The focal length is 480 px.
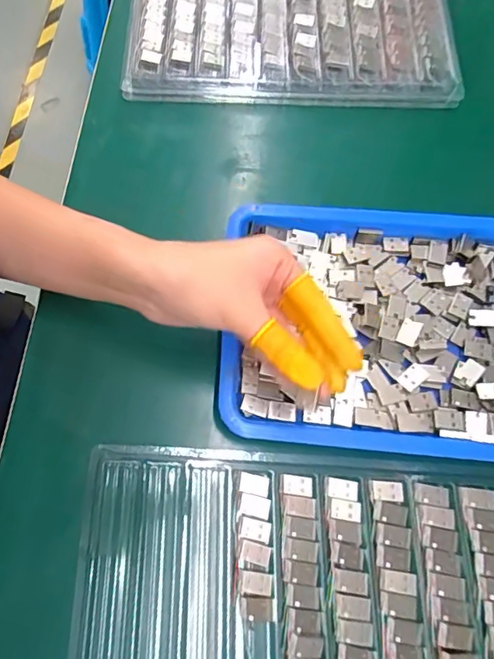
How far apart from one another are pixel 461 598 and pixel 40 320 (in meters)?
0.322

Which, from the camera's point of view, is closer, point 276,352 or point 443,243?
point 276,352

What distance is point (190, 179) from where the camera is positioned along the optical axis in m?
0.399

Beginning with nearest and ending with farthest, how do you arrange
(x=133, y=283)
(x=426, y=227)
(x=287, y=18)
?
(x=133, y=283) < (x=426, y=227) < (x=287, y=18)

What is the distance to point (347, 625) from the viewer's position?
309 mm

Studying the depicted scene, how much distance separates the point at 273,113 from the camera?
1.449 ft

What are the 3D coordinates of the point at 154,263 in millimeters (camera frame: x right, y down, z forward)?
(-56, -39, 267)

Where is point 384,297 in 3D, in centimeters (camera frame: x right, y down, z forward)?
(9.4, -2.6, 37.7)

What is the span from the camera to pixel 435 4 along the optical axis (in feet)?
1.547

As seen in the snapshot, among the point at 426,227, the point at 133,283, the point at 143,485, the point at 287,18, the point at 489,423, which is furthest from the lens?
the point at 287,18

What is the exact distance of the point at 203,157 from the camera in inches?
16.11

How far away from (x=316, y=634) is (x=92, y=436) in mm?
182

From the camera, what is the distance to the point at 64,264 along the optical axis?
284 millimetres

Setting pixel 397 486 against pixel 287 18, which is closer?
pixel 397 486

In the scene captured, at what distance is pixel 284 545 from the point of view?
0.317 meters

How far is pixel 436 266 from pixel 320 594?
237mm

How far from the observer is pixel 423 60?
453 mm

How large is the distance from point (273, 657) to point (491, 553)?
0.144m

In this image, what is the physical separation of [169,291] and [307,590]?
19.6 centimetres

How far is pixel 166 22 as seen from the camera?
1.450 ft

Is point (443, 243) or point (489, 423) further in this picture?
point (443, 243)

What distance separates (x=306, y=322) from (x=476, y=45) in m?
0.377

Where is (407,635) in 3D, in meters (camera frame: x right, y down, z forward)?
(0.085, 0.172, 0.313)
